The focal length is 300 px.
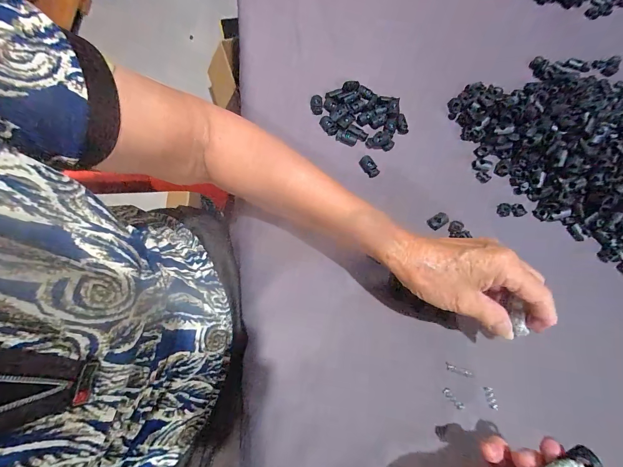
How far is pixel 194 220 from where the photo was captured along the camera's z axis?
15.95 inches

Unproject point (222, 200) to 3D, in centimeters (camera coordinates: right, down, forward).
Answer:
(-12.5, -4.6, 41.9)

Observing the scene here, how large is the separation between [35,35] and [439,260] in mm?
289

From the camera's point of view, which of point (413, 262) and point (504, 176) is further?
point (504, 176)

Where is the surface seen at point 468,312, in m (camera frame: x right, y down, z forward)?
(0.126, 0.064, 0.242)

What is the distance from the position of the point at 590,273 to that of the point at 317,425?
570 millimetres

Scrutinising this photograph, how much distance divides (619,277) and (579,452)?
491 millimetres

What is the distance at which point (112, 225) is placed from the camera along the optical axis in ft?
0.742

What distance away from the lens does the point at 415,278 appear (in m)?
0.238

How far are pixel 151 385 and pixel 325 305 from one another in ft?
0.553

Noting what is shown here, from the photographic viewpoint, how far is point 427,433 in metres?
0.262

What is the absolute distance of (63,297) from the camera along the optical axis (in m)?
0.179

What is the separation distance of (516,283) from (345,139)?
0.832 ft

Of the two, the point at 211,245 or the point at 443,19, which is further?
the point at 443,19

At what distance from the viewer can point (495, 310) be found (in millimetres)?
243

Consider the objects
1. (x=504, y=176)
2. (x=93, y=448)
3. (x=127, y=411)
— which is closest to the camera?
(x=93, y=448)

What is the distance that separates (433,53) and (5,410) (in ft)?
3.229

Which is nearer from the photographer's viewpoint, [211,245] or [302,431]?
[302,431]

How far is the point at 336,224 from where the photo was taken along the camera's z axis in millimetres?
266

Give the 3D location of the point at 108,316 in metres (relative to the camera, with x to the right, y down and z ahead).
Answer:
(-0.141, 0.057, 0.208)

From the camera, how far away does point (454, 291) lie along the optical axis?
0.234 meters

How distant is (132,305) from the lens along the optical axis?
23.1 cm

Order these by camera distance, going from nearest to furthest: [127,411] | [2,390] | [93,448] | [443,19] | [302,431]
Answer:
[2,390]
[93,448]
[127,411]
[302,431]
[443,19]
